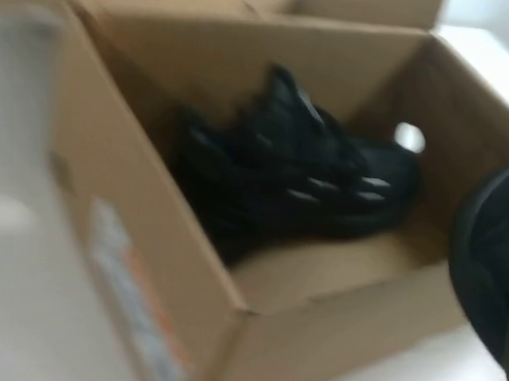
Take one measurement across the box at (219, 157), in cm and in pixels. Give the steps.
True span ≈ 30.8 cm
Edges: (70, 220), (457, 57)
Apparent span = √((457 - 70)² + (220 - 57)²) = 420 px
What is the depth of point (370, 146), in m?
0.504
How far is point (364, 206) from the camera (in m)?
0.481
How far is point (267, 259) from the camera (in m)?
0.455
